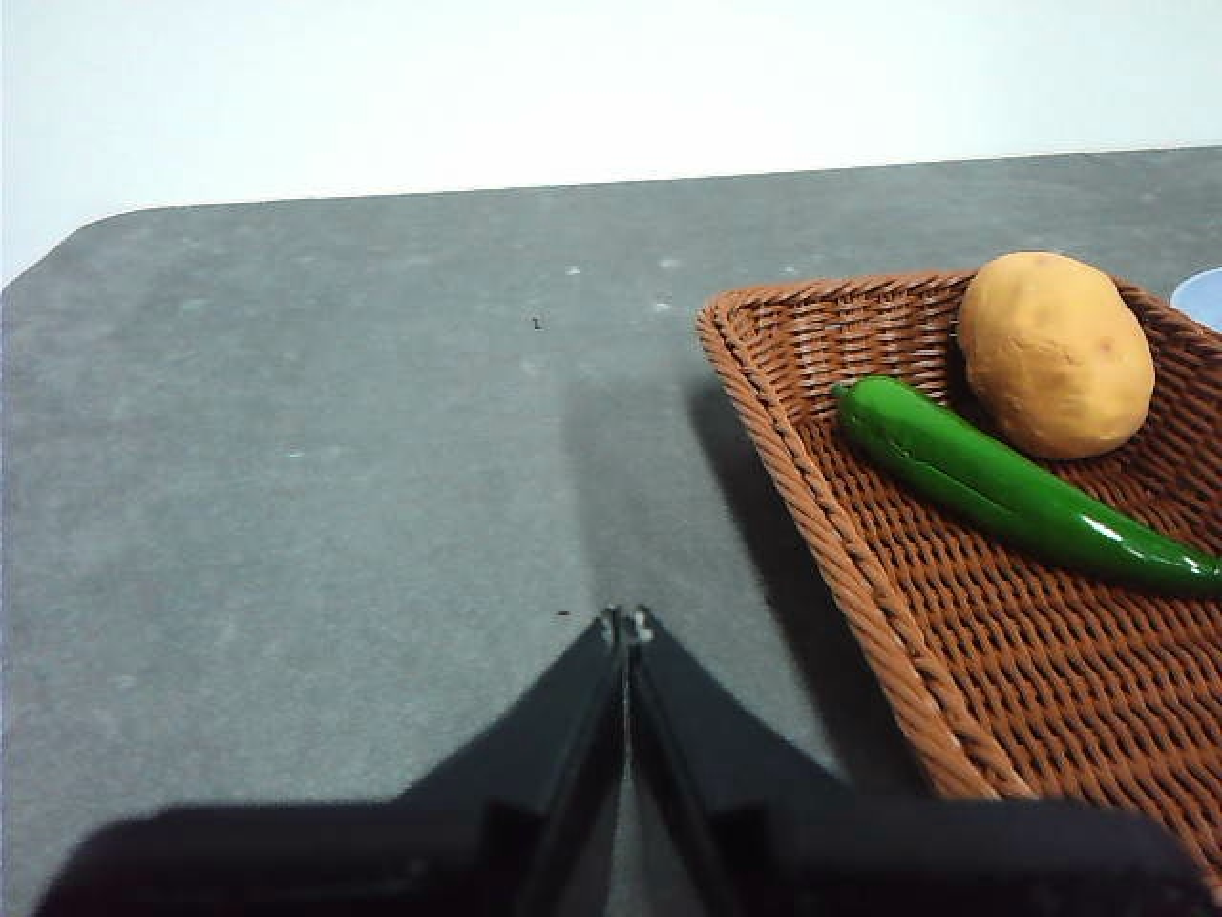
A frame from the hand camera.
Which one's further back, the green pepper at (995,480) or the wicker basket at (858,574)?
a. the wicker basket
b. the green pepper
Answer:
b.
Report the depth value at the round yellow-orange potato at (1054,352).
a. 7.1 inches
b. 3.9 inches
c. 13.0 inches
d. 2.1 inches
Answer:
c.
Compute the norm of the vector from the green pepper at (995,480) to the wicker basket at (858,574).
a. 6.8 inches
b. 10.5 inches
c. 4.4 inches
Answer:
c.
